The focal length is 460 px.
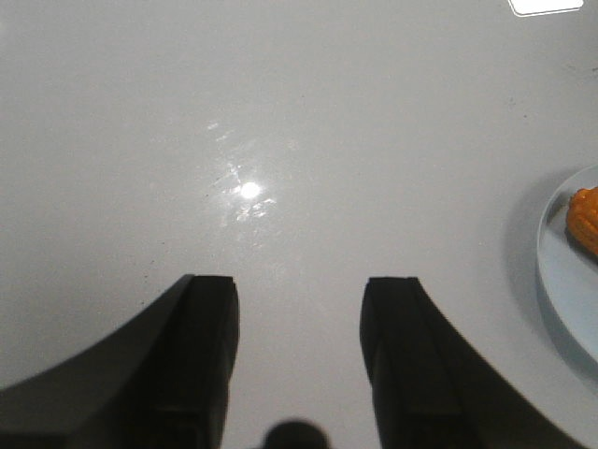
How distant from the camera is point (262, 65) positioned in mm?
455

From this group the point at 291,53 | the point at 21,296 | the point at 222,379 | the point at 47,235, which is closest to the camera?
the point at 222,379

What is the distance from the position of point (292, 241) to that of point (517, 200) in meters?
0.186

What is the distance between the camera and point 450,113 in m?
0.419

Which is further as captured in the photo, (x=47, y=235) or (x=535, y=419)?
(x=47, y=235)

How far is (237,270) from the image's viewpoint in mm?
359

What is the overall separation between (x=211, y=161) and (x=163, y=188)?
0.048 meters

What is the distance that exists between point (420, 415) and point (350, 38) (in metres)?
0.442

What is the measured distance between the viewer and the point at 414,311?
0.100 m

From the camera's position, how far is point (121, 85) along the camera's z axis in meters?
0.450

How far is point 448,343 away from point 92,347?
0.217ft

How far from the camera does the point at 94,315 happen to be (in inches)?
13.72

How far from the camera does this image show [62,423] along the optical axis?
0.062 metres

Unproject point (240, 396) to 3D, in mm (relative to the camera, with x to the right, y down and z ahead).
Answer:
(-41, 132, 318)

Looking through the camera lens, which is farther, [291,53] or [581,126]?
[291,53]

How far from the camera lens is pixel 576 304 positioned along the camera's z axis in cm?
33.7

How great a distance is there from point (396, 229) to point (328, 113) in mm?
129

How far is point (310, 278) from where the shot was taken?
0.354 m

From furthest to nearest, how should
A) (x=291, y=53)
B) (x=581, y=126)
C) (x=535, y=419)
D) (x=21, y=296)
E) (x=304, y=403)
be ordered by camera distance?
(x=291, y=53) → (x=581, y=126) → (x=21, y=296) → (x=304, y=403) → (x=535, y=419)

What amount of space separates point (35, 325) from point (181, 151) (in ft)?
0.587

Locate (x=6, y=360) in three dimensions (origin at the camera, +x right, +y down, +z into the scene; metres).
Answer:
(-0.214, 0.114, 0.336)

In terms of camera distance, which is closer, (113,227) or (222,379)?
(222,379)

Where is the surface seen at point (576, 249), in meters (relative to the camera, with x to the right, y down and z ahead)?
(0.213, 0.035, 0.356)
